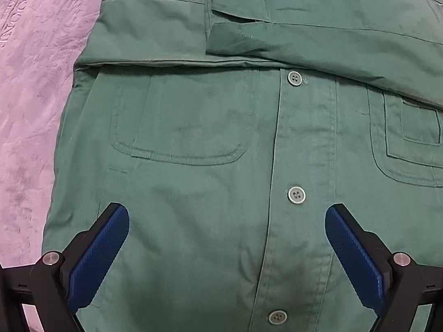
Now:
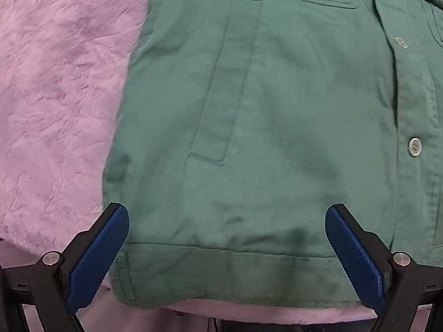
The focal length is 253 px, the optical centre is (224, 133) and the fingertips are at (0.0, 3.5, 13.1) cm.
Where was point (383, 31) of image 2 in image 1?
[270, 185]
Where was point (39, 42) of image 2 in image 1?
out of view
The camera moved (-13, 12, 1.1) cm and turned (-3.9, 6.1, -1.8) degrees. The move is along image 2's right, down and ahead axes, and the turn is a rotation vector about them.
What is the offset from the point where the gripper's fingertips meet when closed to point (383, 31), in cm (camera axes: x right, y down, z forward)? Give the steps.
Match in image 1: (270, 185)
Lens distortion: too large to triangulate
Estimated depth ≈ 18.0 cm
Right of the camera ≈ 14.3 cm
Down from the camera ≈ -9.2 cm
From the fingertips = (right, down, depth) - fingertips = (14.3, -9.2, 18.0) - (0.0, 3.5, 13.1) = (14.3, -12.7, 4.9) cm
Is that point where the fingertips would close? no
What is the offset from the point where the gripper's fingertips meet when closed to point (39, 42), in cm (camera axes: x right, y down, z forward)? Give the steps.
Match in image 1: out of view, so can't triangulate
Estimated depth ≈ 17.5 cm
Right of the camera ≈ -17.1 cm
Down from the camera ≈ -8.4 cm
From the fingertips = (right, down, depth) - fingertips = (-17.1, -8.4, 17.5) - (0.0, 3.5, 13.1) = (-17.1, -11.9, 4.4) cm
Is that point where the fingertips would close? no
